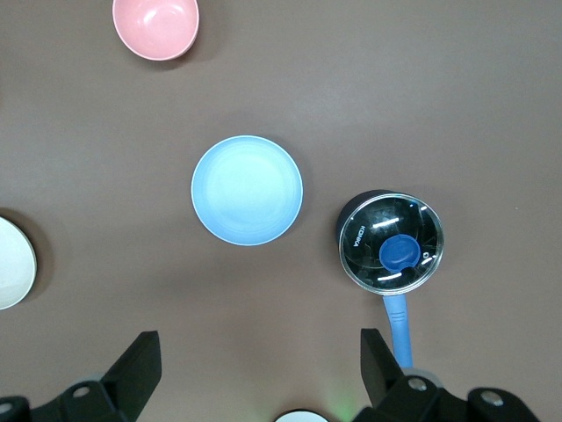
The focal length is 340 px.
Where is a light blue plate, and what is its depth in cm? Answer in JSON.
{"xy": [247, 190], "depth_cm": 62.5}
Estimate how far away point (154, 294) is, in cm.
66.8
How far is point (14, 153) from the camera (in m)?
0.63
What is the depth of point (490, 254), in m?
0.64
